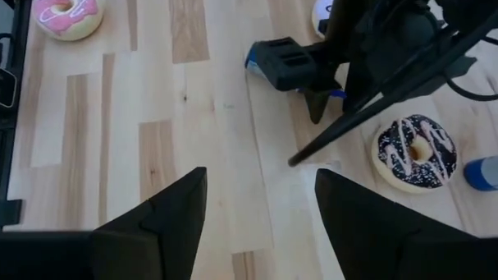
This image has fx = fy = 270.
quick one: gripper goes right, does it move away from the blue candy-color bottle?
no
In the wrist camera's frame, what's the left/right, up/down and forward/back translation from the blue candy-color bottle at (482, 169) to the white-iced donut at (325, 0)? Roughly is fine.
left: 14 centimetres / up: 20 centimetres / forward: 6 centimetres
